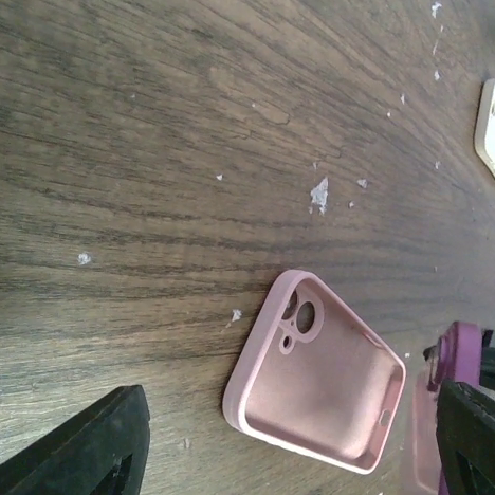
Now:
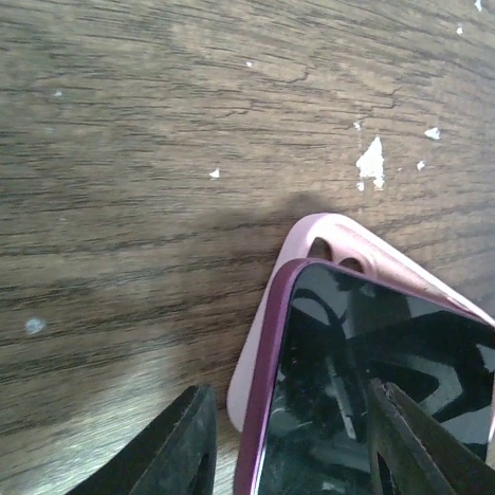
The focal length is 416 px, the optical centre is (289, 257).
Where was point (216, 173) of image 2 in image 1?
[220, 177]
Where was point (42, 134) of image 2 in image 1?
[117, 122]
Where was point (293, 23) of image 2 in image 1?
[285, 84]
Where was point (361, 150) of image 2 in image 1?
[314, 184]
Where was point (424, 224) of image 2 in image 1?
[348, 249]
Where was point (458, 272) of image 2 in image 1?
[366, 291]
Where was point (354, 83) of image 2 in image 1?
[317, 134]
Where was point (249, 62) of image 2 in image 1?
[253, 104]
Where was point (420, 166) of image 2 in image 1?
[351, 205]
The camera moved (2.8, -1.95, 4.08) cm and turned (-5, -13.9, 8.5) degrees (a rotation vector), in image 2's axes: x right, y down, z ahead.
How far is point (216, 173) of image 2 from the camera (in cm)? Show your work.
In image 1: (220, 177)
Lens distortion: small
With the camera's turn undone = (220, 177) rotated by (5, 13.9, -8.5) degrees = (307, 144)
Disparity in x = 307 - 216 = 91 px
Pixels from centre = 307 - 289 = 18 px
Depth = (focal length × move right - pixels from centre × move ahead) / disparity = (416 × 2.8 - 18 × 4.08) / 91 = (1164.8 - 73.44) / 91 = 1091.36 / 91 = 12.0 cm
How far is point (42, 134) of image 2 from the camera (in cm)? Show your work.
In image 1: (117, 122)
Lens distortion: small
With the camera's turn undone = (117, 122) rotated by (5, 13.9, -8.5) degrees = (203, 111)
Disparity in x = 203 - 42 = 161 px
Pixels from centre = 203 - 289 = -86 px
Depth = (focal length × move right - pixels from centre × move ahead) / disparity = (416 × 2.8 - (-86) × 4.08) / 161 = (1164.8 - (-350.88)) / 161 = 1515.68 / 161 = 9.4 cm
